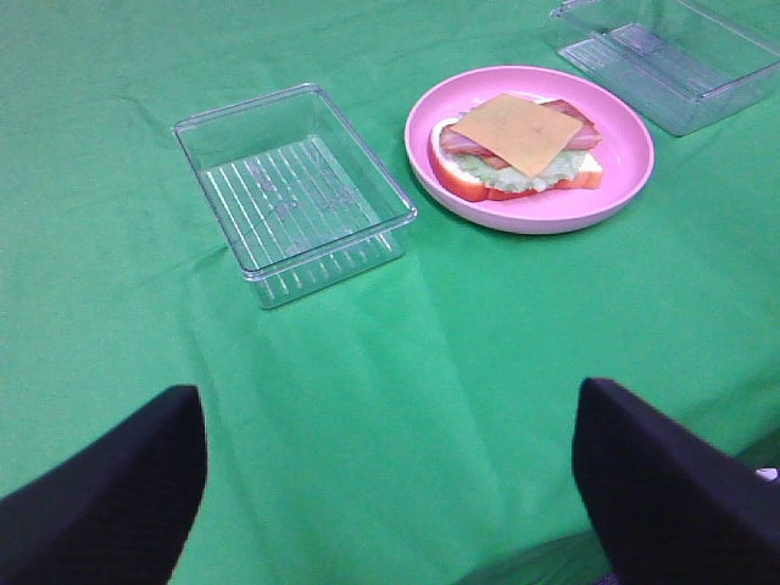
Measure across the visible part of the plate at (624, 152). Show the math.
Real size ≈ 20.8 cm
Edges: (406, 149), (653, 149)
Size in the image = 653 − 406 = 247 px
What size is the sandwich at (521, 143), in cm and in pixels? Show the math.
Real size ≈ 14.6 cm
Edges: (429, 156), (599, 134)
Size in the image = √((599 − 429)² + (156 − 134)²) = 171 px
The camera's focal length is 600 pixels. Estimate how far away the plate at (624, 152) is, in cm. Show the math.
Depth = focal length × real size / size in the image = 600 × 20.8 / 247 = 50.5 cm
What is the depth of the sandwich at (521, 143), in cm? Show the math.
Depth = focal length × real size / size in the image = 600 × 14.6 / 171 = 51.2 cm
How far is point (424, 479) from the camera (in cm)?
35.8
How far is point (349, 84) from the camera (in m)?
0.63
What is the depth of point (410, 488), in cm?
35.5
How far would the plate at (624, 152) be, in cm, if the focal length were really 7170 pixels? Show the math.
Depth = focal length × real size / size in the image = 7170 × 20.8 / 247 = 603.8 cm
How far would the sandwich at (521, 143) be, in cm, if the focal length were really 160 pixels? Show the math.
Depth = focal length × real size / size in the image = 160 × 14.6 / 171 = 13.7 cm
